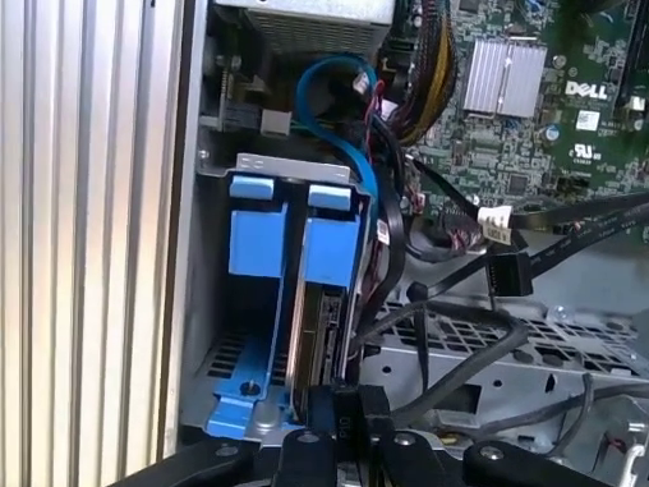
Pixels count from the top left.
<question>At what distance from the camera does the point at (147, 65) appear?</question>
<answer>Depth: 338 millimetres.</answer>
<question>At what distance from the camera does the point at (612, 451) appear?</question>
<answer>Depth: 230 millimetres.</answer>
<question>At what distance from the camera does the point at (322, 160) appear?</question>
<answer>Depth: 242 millimetres.</answer>
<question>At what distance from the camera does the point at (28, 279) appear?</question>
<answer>Depth: 364 millimetres.</answer>
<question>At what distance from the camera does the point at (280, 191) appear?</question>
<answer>Depth: 202 millimetres.</answer>
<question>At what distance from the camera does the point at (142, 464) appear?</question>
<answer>Depth: 395 millimetres.</answer>
